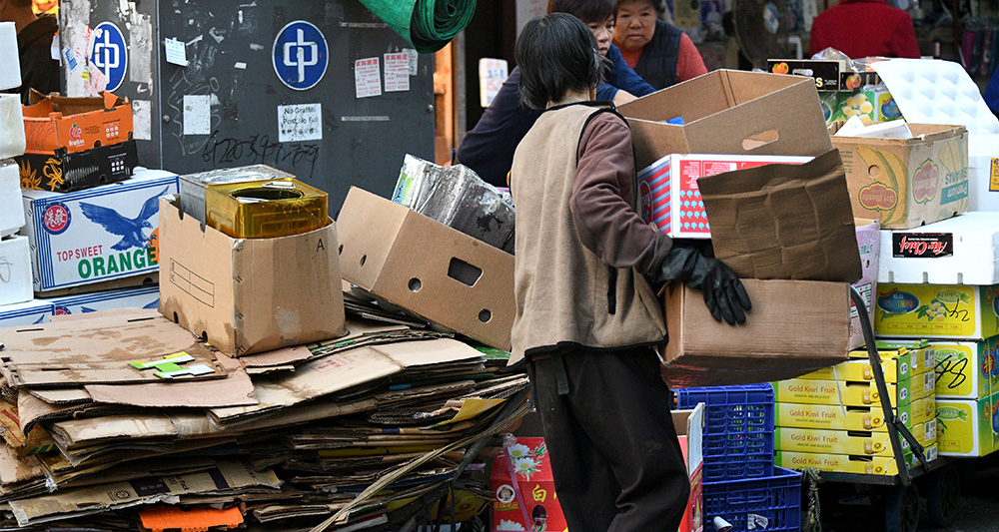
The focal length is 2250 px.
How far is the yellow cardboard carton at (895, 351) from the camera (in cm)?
877.3
